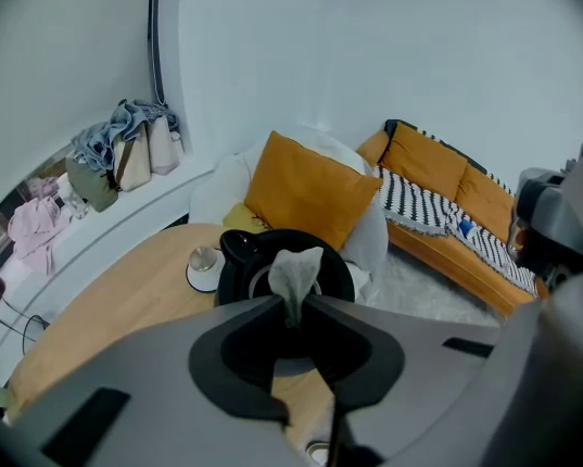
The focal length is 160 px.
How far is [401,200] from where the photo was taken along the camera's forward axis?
675mm

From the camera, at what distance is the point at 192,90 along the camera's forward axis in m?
0.439

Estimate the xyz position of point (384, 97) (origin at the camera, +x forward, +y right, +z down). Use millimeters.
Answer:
(779, 624, -884)

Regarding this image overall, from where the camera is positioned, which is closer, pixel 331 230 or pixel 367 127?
pixel 331 230

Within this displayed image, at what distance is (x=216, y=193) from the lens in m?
0.738

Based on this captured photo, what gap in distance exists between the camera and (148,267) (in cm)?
28.5

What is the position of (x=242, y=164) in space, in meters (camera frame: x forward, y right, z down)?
(0.788, -0.256, -0.358)

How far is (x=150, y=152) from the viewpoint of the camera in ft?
1.581

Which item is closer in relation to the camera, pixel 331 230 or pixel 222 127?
pixel 331 230

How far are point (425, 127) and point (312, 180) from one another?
0.970 m

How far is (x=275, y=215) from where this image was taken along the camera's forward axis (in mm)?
657

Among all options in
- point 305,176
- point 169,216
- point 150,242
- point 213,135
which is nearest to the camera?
point 150,242

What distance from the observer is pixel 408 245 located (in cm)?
71.0

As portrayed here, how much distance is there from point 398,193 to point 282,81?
0.918m

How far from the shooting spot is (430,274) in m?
0.827

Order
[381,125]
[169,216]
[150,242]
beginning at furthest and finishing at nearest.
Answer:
[381,125], [169,216], [150,242]

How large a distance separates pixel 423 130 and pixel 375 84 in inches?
17.69

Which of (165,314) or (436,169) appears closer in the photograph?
(165,314)

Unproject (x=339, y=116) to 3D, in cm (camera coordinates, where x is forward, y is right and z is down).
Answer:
(103.0, 36.5, -87.5)

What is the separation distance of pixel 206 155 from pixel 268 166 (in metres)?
0.331

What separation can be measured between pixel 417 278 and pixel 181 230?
1.142 meters

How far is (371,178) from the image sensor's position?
470 millimetres

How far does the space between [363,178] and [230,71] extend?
72.7cm
